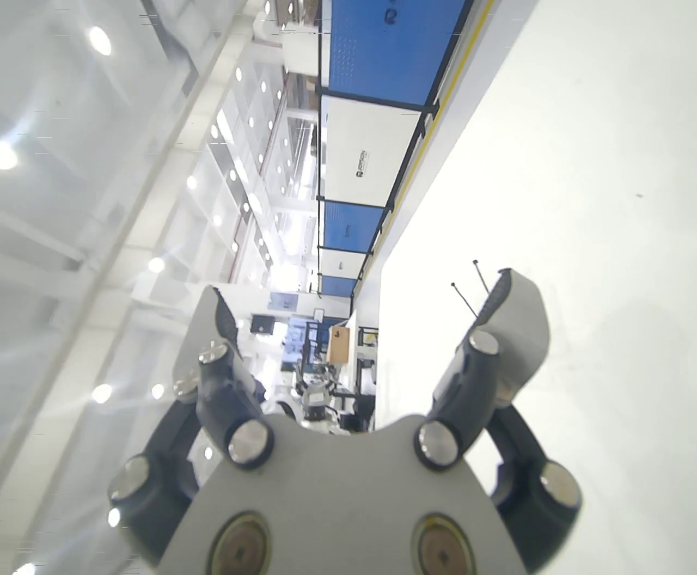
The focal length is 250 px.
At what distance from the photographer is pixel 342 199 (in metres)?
3.27

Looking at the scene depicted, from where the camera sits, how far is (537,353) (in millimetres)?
77

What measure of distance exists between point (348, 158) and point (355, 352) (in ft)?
6.71

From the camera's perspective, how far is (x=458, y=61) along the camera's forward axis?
1.88 meters

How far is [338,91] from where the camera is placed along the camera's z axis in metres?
2.05

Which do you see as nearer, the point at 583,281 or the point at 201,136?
the point at 583,281

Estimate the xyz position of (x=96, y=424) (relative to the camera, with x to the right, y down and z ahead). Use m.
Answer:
(-3.292, 1.902, 2.936)

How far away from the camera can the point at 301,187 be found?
5265 mm

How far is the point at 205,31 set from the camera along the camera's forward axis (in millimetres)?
3494

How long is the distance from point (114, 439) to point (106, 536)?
1211 mm

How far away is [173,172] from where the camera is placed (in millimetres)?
3376

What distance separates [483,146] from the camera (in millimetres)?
376

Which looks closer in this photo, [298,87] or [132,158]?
[132,158]

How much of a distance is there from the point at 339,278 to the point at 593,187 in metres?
5.15

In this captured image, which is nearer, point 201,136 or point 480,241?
point 480,241

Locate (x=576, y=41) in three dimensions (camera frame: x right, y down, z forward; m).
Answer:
(0.203, -0.220, 0.233)

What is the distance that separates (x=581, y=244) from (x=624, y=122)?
9.5cm

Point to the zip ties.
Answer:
[463, 298]
